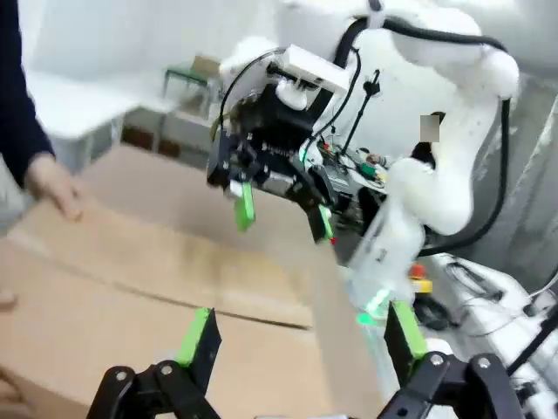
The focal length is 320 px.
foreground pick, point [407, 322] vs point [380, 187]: point [407, 322]
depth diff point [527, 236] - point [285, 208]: 162 cm
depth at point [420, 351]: 10 cm
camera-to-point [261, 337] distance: 29 cm
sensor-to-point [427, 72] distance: 270 cm
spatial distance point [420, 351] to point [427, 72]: 332 cm
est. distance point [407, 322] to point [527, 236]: 333 cm
